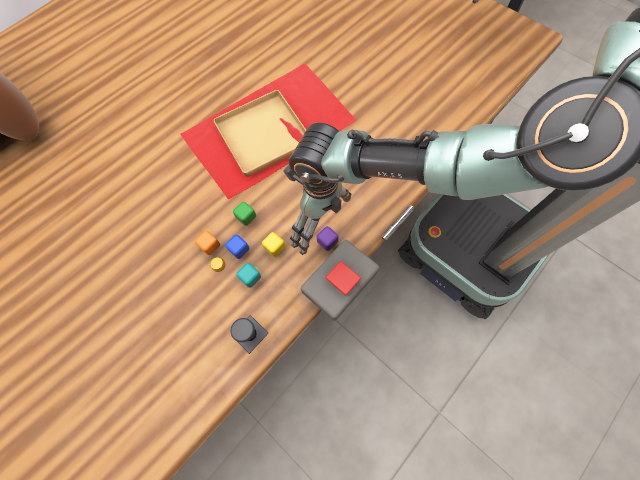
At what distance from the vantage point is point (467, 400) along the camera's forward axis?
4.636ft

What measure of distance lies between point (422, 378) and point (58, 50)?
1.710 metres

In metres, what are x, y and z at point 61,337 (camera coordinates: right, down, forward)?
(-0.574, 0.216, 0.801)

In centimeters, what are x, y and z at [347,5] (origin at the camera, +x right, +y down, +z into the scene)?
(8.8, -74.9, 115.2)

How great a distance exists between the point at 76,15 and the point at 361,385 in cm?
165.3

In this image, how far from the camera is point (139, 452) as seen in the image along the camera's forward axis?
28.07 inches

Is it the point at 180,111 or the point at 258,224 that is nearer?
the point at 258,224

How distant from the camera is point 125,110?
1.028 meters

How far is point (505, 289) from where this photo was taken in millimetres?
1315

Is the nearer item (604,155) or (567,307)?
(604,155)

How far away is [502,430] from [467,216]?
0.826 m

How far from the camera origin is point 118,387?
0.758 metres

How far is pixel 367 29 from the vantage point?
1.111 m

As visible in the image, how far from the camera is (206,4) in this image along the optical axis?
1.177 m

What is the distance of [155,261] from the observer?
85.8 centimetres

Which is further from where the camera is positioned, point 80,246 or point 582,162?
point 80,246

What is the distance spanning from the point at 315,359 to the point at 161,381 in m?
0.817

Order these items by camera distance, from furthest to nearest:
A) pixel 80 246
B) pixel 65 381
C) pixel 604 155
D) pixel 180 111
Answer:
1. pixel 180 111
2. pixel 80 246
3. pixel 65 381
4. pixel 604 155

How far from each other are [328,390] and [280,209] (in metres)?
0.881

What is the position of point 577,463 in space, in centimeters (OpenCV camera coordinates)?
(94.5, 82.0, 132.4)

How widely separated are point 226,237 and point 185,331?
0.765 feet

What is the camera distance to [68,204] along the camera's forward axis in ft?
3.028

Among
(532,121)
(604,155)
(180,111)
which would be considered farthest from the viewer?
(180,111)
